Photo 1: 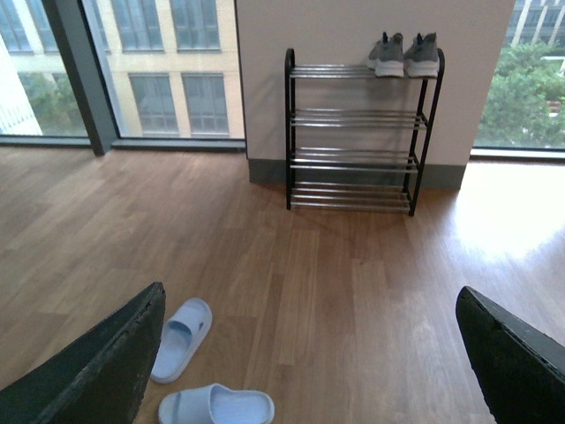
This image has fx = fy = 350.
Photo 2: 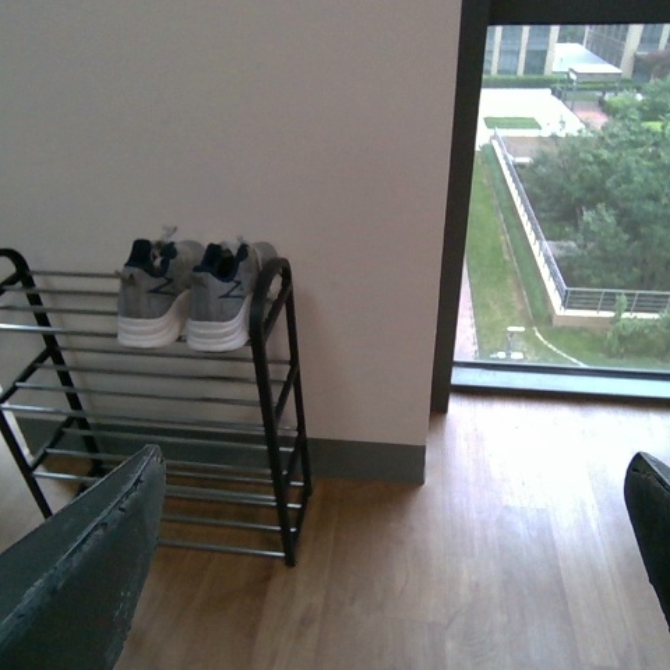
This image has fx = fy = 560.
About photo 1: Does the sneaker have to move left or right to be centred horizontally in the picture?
Left
